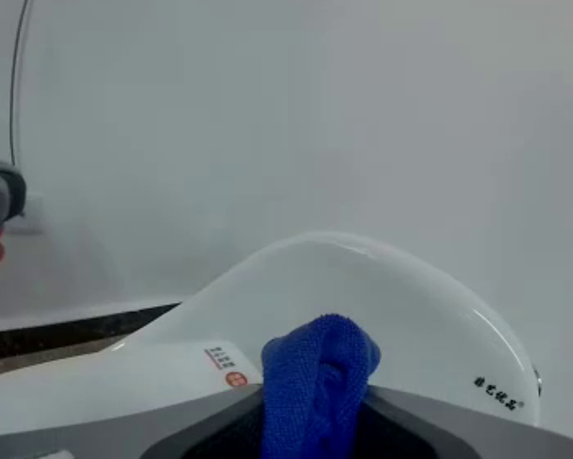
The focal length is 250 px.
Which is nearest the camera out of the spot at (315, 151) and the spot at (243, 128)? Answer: spot at (315, 151)
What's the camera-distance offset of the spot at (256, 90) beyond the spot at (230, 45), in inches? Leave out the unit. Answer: 3.9
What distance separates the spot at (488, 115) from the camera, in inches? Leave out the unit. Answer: 14.7
